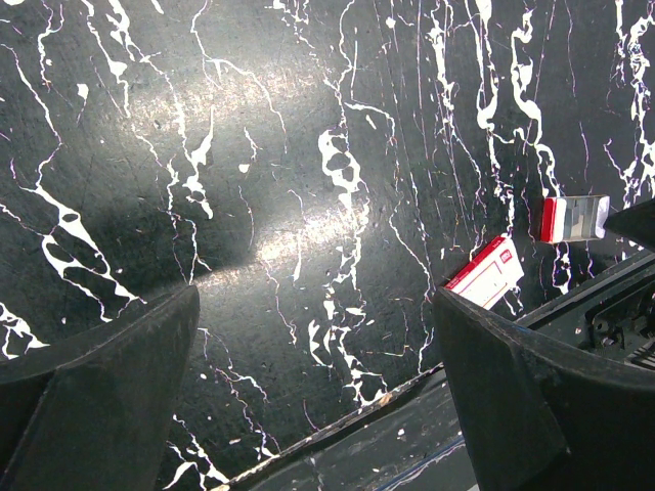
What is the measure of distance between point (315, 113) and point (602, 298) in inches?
13.60

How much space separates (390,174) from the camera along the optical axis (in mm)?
280

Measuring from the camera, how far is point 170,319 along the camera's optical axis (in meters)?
0.122

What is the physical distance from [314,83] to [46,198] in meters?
0.164

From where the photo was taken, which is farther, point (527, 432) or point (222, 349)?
point (222, 349)

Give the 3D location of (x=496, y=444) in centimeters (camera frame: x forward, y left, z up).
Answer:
(10.3, -4.6, -5.1)

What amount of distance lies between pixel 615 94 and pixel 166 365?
422 mm

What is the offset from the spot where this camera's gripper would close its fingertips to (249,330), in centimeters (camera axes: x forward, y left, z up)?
(11.1, 4.4, -3.5)

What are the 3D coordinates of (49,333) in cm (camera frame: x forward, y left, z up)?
(21.7, 14.8, -4.7)

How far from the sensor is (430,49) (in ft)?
0.900

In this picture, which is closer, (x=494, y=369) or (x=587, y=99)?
(x=494, y=369)

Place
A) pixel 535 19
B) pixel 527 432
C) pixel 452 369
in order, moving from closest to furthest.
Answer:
1. pixel 527 432
2. pixel 452 369
3. pixel 535 19

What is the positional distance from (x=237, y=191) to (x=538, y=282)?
10.93 inches

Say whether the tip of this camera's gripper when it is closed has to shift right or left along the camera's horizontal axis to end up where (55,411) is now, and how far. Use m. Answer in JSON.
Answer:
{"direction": "left", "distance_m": 0.042}

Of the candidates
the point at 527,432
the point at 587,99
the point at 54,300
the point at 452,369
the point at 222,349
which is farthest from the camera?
the point at 587,99

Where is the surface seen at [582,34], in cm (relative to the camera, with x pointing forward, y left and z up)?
(32.4, -21.5, 17.6)

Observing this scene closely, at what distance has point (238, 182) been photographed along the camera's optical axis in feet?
0.793

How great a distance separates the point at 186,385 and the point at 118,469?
0.174 m

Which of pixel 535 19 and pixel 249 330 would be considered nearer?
pixel 249 330

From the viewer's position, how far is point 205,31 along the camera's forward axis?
0.220m

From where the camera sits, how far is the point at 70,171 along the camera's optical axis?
20.8 cm

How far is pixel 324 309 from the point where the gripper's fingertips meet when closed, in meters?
0.131

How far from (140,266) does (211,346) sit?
0.066 meters

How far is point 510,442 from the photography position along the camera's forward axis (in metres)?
0.096

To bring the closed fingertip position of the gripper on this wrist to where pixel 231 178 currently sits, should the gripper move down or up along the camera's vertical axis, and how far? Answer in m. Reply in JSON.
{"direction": "up", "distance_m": 0.060}

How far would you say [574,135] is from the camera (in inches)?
13.41

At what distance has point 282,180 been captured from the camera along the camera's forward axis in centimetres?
25.2
